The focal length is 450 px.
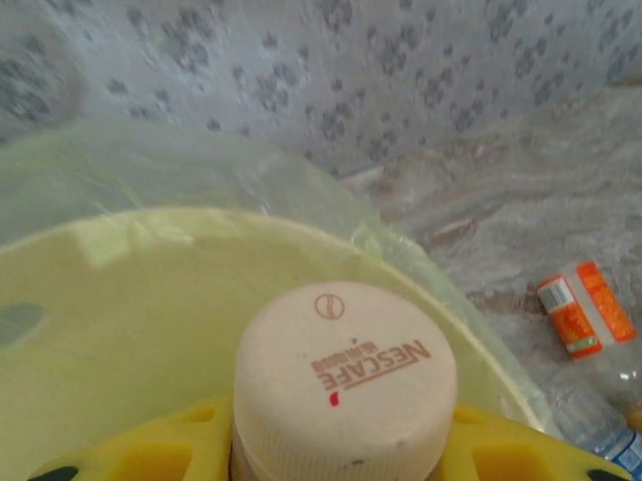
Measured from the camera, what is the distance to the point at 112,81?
0.32 meters

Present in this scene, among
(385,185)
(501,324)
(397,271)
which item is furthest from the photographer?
(385,185)

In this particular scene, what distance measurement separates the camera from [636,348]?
1.450 feet

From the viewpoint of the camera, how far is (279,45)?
0.35m

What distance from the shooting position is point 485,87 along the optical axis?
0.51m

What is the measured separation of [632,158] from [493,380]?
1.769ft

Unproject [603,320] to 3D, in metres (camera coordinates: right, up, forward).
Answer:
(0.251, -0.071, 0.396)

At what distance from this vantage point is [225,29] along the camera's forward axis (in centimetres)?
32.2

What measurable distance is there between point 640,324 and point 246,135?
0.44 metres

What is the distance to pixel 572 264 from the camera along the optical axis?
1.593 feet

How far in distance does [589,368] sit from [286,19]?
41.8cm

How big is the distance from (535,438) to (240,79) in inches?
13.70

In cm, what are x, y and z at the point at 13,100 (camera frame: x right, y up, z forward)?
(-20.5, 9.3, 30.2)

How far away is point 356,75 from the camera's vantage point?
41.2cm

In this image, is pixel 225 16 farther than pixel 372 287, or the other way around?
pixel 225 16

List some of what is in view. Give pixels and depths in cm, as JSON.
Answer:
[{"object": "cream cap", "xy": [345, 380], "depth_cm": 6.1}]

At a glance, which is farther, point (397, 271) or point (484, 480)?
point (397, 271)

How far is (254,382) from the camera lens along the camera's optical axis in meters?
0.06
